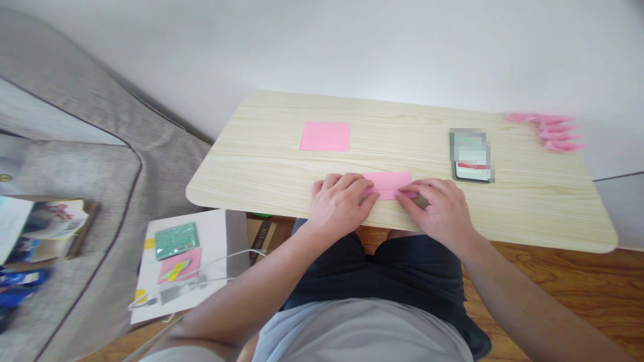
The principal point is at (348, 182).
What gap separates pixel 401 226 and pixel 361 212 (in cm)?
8.7

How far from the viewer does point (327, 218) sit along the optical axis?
232mm

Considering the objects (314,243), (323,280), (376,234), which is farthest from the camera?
(376,234)

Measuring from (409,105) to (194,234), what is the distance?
0.814 metres

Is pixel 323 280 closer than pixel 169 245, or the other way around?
pixel 323 280

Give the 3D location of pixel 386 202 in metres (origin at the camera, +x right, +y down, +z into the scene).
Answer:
(0.069, 0.050, 0.293)

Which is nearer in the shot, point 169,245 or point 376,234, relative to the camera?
point 169,245

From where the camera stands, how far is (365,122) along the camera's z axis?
1.251ft

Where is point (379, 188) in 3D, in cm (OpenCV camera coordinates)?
(6.0, 1.6, 31.2)

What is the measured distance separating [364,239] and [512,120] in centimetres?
87.7

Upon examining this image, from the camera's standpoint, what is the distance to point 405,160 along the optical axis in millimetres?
335

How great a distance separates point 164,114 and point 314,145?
58.0 centimetres

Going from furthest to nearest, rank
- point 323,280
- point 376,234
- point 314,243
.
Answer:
point 376,234 > point 323,280 > point 314,243

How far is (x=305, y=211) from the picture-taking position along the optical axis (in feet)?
0.948

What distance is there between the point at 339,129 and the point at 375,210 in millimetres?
256

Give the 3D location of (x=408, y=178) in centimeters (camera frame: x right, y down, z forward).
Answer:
(11.9, -1.0, 31.7)

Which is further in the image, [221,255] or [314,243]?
[221,255]

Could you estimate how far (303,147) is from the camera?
1.118 ft

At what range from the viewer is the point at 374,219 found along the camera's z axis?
0.278 m

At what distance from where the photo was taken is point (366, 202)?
26.9cm

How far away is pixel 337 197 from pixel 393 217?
0.387 ft

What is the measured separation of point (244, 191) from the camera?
0.303 meters

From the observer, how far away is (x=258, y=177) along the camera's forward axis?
0.314 metres
